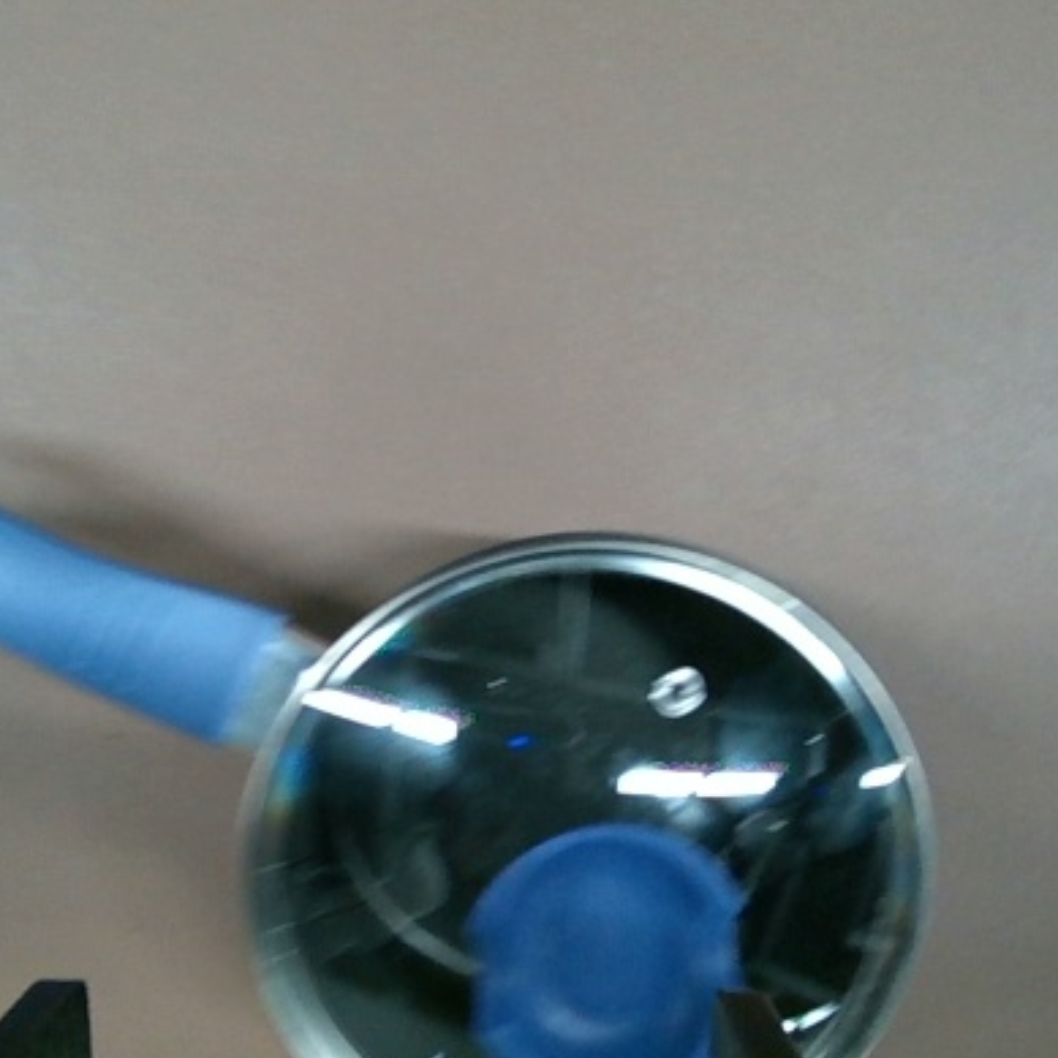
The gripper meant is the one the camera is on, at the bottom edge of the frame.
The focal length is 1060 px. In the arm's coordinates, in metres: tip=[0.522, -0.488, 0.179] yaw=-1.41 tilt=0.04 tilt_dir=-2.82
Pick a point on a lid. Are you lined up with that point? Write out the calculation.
Lid: at (596, 787)
Where the gripper would land: (427, 822)
Error right in the picture: about 0.046 m
Error up in the picture: about 0.009 m
Picture right, in the arm's axes = (cos(yaw), sin(yaw)) = (cos(-1.41), sin(-1.41)) = (0.160, -0.987)
Picture up, in the arm's axes = (-sin(yaw), cos(yaw)) = (0.987, 0.160)
Move = error right * picture right + error up * picture up = 0.046 * (0.160, -0.987) + 0.009 * (0.987, 0.160) = (0.016, -0.044) m
Target = tip + move = (0.522, -0.488) + (0.016, -0.044) = (0.538, -0.532) m
Distance to move = sqrt(0.016^2 + (-0.044)^2) = 0.047 m
Lined up (within 0.02 m)? 0.047 >= 0.02, so no
